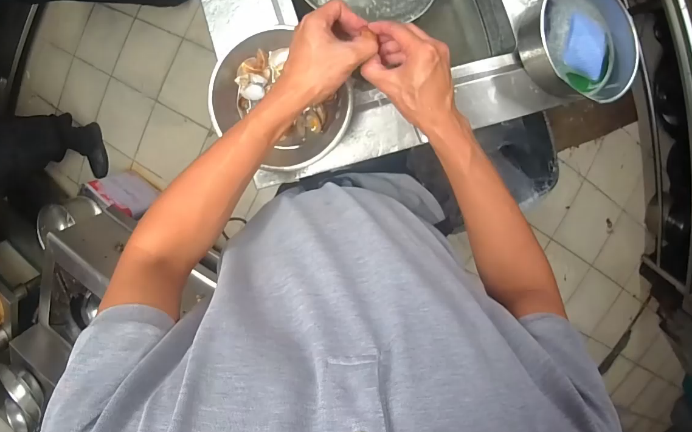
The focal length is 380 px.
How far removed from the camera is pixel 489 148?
1028 millimetres

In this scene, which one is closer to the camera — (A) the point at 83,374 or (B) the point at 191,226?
(A) the point at 83,374

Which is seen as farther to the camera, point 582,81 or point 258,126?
point 582,81

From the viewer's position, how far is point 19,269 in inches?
43.24

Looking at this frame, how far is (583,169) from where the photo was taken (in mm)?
1381

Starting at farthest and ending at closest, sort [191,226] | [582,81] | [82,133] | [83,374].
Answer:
[82,133], [582,81], [191,226], [83,374]

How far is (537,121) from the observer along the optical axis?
2.951 ft

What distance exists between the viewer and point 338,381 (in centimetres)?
21.5

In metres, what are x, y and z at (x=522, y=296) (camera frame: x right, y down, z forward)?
(0.195, 0.092, 0.374)

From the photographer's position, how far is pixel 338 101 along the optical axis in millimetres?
544

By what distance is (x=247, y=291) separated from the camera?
0.322m

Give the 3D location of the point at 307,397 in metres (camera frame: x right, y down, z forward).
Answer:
(-0.020, 0.110, 0.206)

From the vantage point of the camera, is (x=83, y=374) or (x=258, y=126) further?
(x=258, y=126)

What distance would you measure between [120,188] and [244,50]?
1131 mm

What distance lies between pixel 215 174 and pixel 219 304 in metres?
0.141

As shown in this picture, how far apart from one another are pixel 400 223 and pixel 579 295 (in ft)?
5.336

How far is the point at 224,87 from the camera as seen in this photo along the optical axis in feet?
1.732

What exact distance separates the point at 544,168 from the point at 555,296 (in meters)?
0.709

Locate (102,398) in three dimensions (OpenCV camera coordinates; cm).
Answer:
(-15.6, 12.8, 19.0)

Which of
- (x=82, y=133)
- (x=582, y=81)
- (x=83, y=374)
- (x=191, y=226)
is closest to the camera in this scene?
(x=83, y=374)

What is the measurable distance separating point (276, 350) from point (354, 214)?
0.191 metres

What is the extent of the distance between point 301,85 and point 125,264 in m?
0.252

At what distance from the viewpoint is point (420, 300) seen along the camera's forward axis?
11.03 inches
